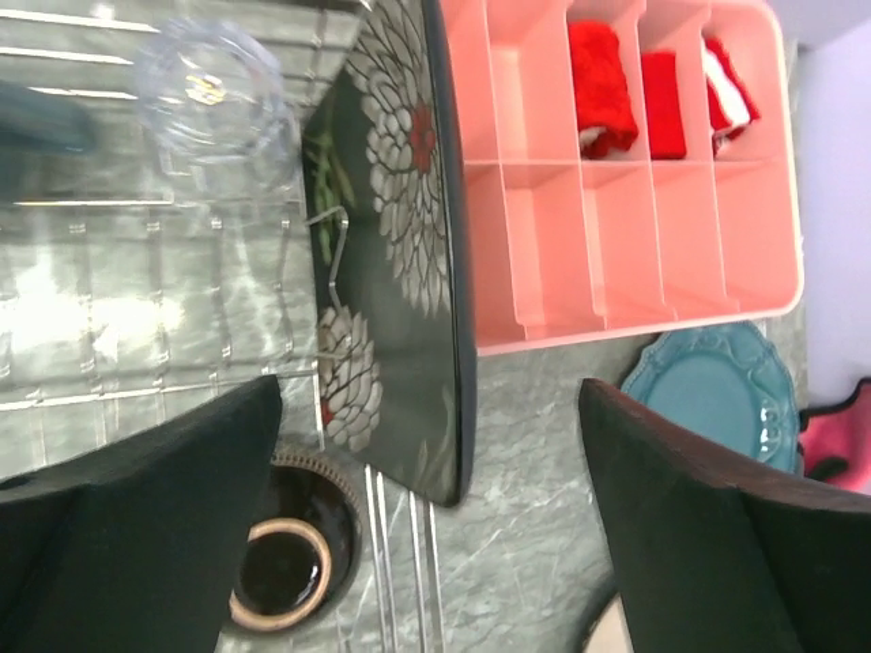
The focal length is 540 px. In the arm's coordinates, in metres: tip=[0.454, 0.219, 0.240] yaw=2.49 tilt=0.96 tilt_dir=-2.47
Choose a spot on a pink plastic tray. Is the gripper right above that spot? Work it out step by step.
Pink plastic tray: pixel (628, 244)
Where the gripper would land: (329, 363)
Offset right in the image ~ 0.220 m
Offset up in the image ~ 0.091 m
Image right, in the arm's axes = (cos(yaw), sin(yaw)) = (cos(2.49), sin(2.49)) = (-0.795, 0.606)
Image up, in the arm's axes = (-sin(yaw), cos(yaw)) = (-0.606, -0.795)
Move = offset right * image right + offset up * image up = 0.220 * (-0.795, 0.606) + 0.091 * (-0.606, -0.795) = (-0.230, 0.061) m
Target = tip + move = (0.454, 0.219) + (-0.230, 0.061) = (0.224, 0.280) m
Distance to move = sqrt((-0.230)**2 + 0.061**2) = 0.238 m
Lined up (within 0.02 m)? 0.238 >= 0.02, so no
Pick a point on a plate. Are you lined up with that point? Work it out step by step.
Plate: pixel (715, 380)
Where the gripper would land: (329, 363)
Offset right in the image ~ 0.337 m
Offset up in the image ~ -0.017 m
Image right, in the arm's axes = (cos(yaw), sin(yaw)) = (cos(2.49), sin(2.49)) = (-0.795, 0.606)
Image up, in the arm's axes = (-sin(yaw), cos(yaw)) = (-0.606, -0.795)
Move = offset right * image right + offset up * image up = 0.337 * (-0.795, 0.606) + (-0.017) * (-0.606, -0.795) = (-0.258, 0.218) m
Target = tip + move = (0.454, 0.219) + (-0.258, 0.218) = (0.196, 0.437) m
Distance to move = sqrt((-0.258)**2 + 0.218**2) = 0.338 m
Lined up (within 0.02 m)? 0.338 >= 0.02, so no
